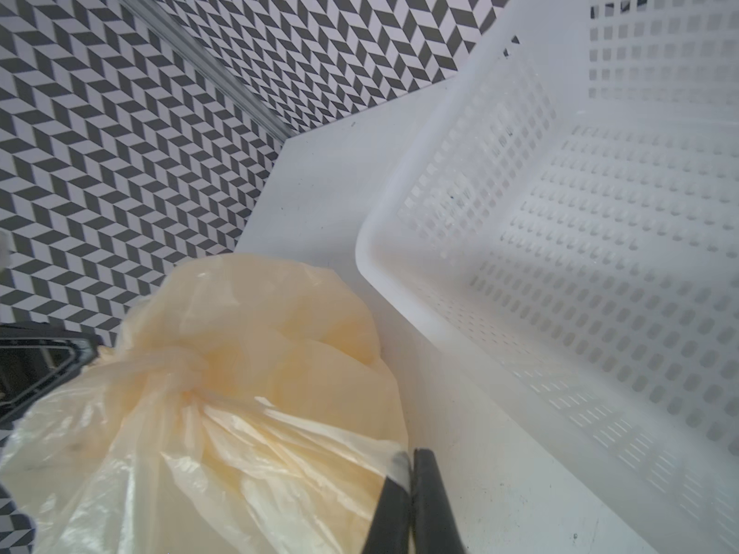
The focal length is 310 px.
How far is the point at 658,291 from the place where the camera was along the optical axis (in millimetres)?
199

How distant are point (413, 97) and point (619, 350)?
1.425 ft

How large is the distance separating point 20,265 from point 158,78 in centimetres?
39.1

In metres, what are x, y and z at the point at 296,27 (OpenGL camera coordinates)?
(-0.117, 0.380, -0.523)

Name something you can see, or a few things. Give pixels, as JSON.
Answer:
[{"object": "knot", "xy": [178, 367]}]

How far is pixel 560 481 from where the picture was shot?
18.9cm

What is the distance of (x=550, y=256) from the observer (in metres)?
0.252

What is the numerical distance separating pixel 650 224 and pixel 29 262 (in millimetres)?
838

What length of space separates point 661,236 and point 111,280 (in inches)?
32.25

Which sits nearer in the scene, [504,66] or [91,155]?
[504,66]

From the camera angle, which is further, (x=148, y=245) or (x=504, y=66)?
(x=148, y=245)

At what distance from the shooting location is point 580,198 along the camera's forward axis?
0.256 m

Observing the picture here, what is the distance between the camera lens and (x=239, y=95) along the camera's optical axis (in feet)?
2.359

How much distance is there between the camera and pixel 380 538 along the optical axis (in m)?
0.060

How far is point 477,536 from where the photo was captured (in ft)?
0.663

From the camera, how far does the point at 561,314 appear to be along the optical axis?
0.229 meters

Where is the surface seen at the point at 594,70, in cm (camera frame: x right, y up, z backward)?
(18.9, 16.2, -25.5)

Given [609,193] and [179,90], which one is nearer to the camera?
[609,193]
